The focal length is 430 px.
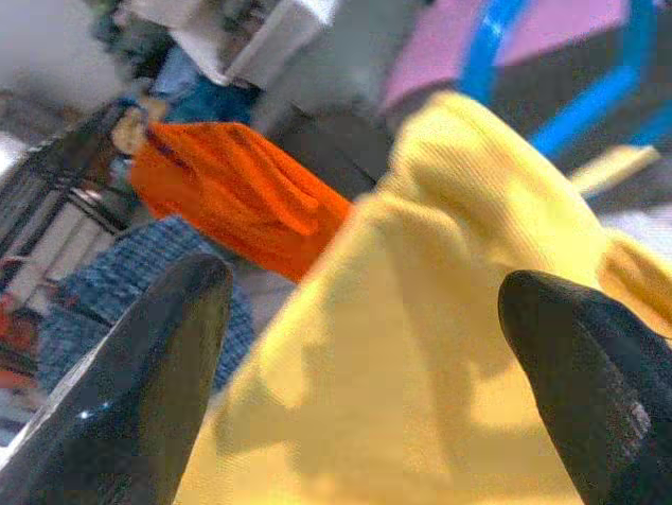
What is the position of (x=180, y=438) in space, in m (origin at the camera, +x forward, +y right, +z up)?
(0.075, -0.028, -0.033)

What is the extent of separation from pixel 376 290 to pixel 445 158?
0.133 ft

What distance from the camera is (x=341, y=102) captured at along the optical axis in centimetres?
91.0

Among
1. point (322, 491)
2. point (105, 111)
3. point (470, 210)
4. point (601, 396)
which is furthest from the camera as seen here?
point (105, 111)

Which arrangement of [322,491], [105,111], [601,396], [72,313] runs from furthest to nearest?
[105,111], [72,313], [322,491], [601,396]

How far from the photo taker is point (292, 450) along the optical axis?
0.442 feet

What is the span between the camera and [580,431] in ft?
0.238

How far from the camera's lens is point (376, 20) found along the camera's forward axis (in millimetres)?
978

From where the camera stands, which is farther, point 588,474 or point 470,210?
point 470,210

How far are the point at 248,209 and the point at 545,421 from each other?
856 millimetres

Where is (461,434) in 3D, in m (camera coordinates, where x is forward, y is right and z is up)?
(0.126, 0.037, -0.054)

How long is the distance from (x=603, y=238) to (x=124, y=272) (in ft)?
2.409

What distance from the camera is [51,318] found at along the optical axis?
69.8cm

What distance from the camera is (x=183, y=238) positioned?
28.48 inches

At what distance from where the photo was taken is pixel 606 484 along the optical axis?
6.7 cm

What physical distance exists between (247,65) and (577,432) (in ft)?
3.931

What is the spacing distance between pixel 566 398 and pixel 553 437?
11 millimetres

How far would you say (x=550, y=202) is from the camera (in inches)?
4.13

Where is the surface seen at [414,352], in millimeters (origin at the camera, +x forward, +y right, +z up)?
(126, 23, -30)

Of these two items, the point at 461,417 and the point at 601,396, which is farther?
the point at 461,417

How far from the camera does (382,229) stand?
11.5cm

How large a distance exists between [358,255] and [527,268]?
1.71 inches
